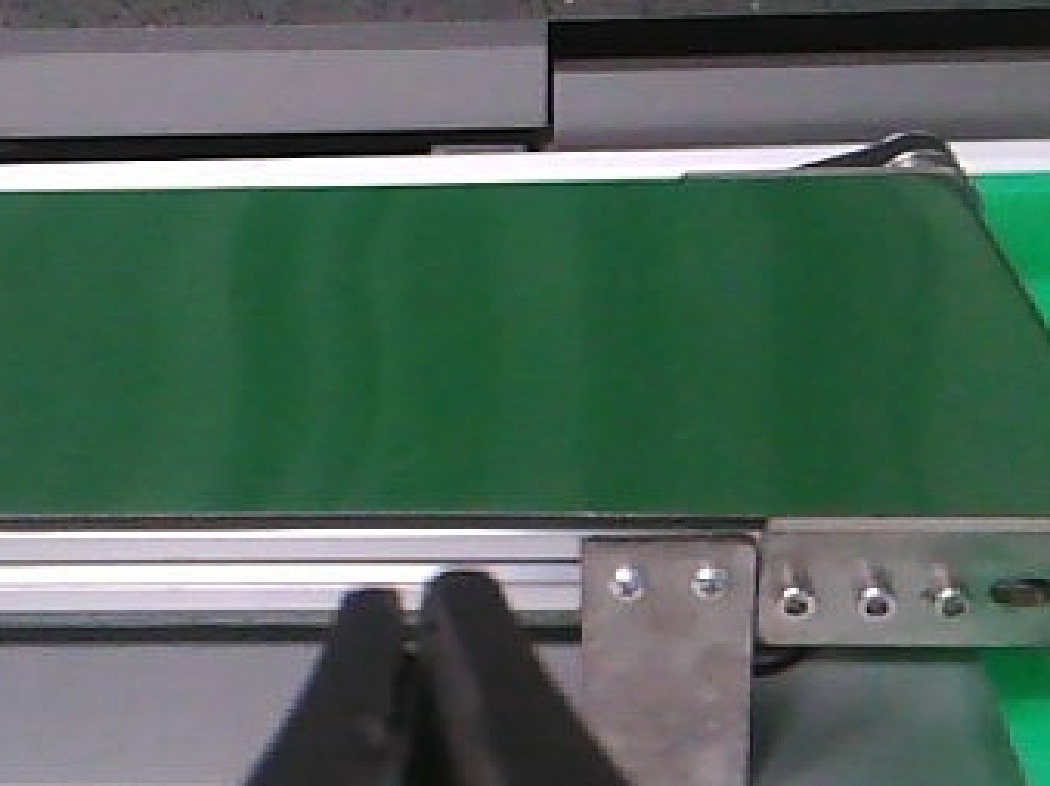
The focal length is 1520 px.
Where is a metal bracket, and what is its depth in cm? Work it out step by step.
Location: (667, 601)
Edges: (583, 668), (751, 668)
Apparent size = 751 − 583 = 168 px
Actual size ≈ 3.3 cm
Distance = focal length × actual size / apparent size = 1520 × 3.3 / 168 = 29.9 cm
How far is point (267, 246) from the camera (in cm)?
39.7
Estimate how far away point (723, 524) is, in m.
0.292
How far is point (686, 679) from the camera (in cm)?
30.6
